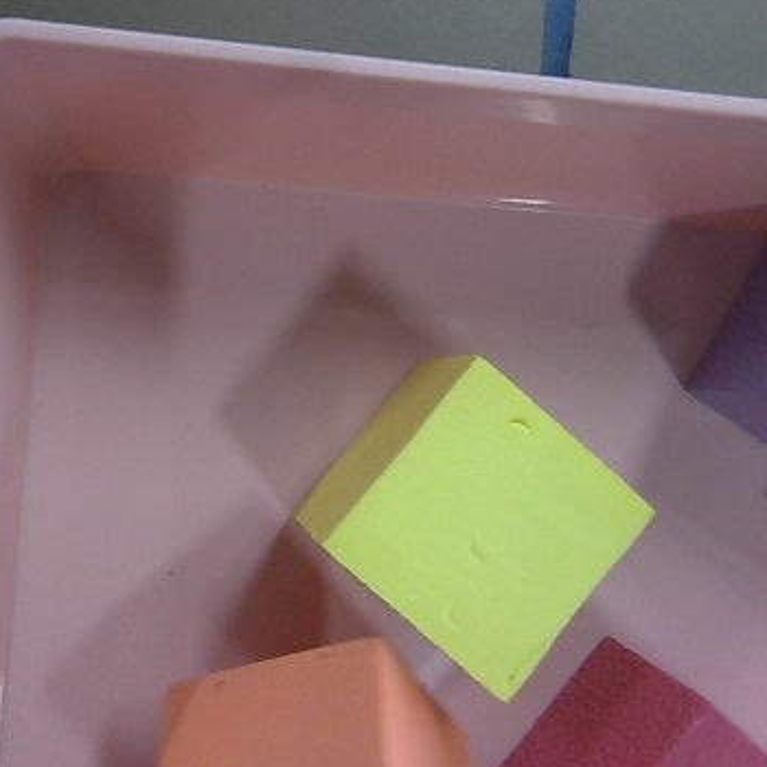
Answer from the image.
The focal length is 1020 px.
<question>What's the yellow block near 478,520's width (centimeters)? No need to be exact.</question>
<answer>7</answer>
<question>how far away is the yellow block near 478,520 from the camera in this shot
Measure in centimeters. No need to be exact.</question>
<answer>26</answer>
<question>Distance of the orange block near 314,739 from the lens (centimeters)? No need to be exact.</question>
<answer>23</answer>
